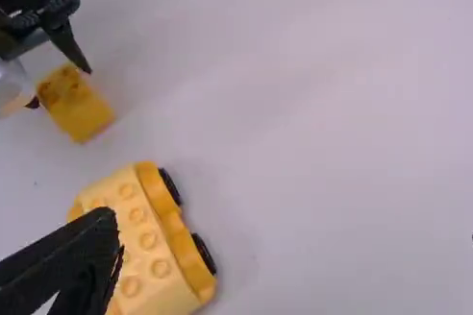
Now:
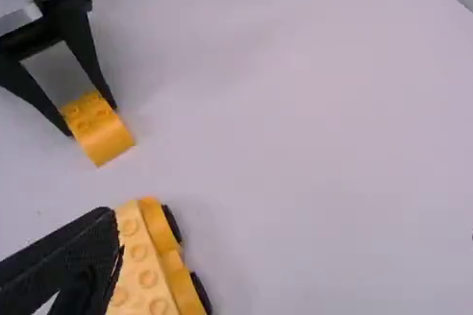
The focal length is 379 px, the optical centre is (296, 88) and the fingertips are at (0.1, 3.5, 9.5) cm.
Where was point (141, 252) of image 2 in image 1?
[140, 214]
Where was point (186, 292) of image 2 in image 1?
[188, 253]
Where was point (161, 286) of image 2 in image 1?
[162, 247]
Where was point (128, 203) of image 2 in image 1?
[123, 168]
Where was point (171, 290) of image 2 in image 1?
[173, 251]
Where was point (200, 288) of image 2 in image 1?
[202, 248]
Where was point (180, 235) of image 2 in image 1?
[179, 198]
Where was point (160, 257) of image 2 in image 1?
[159, 220]
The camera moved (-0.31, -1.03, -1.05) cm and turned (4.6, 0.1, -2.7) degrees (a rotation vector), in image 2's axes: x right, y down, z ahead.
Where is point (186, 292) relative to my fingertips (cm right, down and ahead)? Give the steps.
Same point in image 1: (188, 253)
Lens distortion: small, but there's too little parallax to triangulate reliably
Estimated depth ≈ 21.1 cm
Right of the camera ≈ -6.2 cm
Down from the camera ≈ 11.5 cm
From the fingertips = (right, down, depth) - fingertips = (-6.2, 11.5, 21.1) - (0.1, 3.5, 9.5) = (-6.3, 8.0, 11.6) cm
Between the fingers? no
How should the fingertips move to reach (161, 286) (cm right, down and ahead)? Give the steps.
Same point in image 1: (162, 247)
Lens distortion: small
With the camera's turn undone = (162, 247) rotated by (-4.6, -0.1, 2.7) degrees = (148, 277)
Parallax in x = 148 - 161 = -13 px
Pixels from centre = 148 - 296 = -148 px
Depth = (focal length * move right - pixels from centre * move ahead) / parallax = (379 * (-0.31) - (-148) * (-1.05)) / (-13) = (-117.49 - 155.4) / (-13) = -272.89 / (-13) = 21.0 cm
Right of the camera ≈ -7.6 cm
Down from the camera ≈ 11.2 cm
From the fingertips = (right, down, depth) - fingertips = (-7.6, 11.2, 21.0) - (0.1, 3.5, 9.5) = (-7.7, 7.7, 11.5) cm
Between the fingers? no
